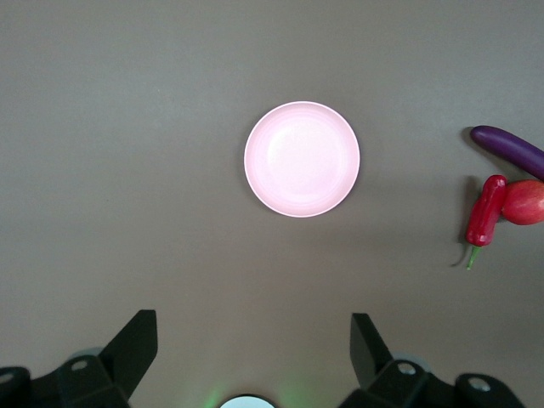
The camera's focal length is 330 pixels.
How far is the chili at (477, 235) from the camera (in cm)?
62.0
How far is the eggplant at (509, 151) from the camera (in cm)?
50.8
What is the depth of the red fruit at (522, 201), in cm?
56.2
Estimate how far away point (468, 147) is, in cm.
58.4
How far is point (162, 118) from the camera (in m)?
0.58
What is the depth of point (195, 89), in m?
0.57
